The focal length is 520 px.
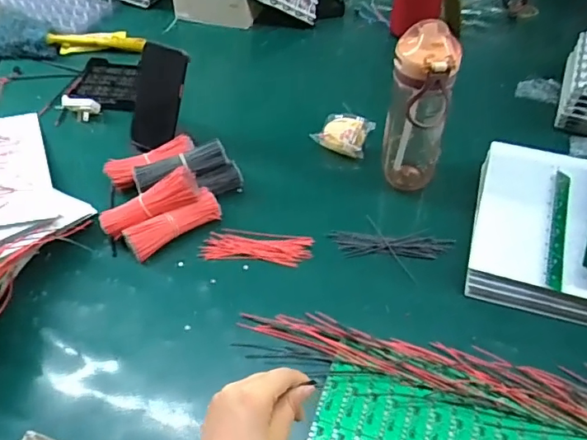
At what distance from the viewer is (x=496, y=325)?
0.546 m

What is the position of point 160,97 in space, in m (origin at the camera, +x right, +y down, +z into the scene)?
(-0.187, -0.172, 0.724)

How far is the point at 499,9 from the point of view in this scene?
990 millimetres

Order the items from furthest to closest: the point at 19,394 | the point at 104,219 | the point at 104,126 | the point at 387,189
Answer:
the point at 104,126 > the point at 387,189 > the point at 104,219 > the point at 19,394

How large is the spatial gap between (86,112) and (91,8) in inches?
14.28

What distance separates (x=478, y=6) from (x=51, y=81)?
837mm

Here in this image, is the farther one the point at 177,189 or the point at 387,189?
the point at 387,189

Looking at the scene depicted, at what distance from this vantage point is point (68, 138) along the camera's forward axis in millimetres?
792

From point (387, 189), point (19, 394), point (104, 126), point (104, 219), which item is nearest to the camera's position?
point (19, 394)

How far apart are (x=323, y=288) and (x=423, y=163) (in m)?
0.214

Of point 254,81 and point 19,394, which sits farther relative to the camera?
point 254,81

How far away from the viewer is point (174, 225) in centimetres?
62.9

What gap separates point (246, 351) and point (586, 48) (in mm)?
664

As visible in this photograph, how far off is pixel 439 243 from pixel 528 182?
0.134 metres

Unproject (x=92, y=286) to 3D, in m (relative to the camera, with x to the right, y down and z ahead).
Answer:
(-0.236, 0.078, 0.606)

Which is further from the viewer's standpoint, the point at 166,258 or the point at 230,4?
the point at 230,4

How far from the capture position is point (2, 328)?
562 mm

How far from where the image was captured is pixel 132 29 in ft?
3.308

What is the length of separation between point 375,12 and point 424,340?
0.719 meters

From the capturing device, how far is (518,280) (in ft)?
1.845

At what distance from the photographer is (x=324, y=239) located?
644mm

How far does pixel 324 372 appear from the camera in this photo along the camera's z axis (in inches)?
20.51

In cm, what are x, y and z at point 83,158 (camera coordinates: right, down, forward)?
(-31.4, -9.2, 77.1)
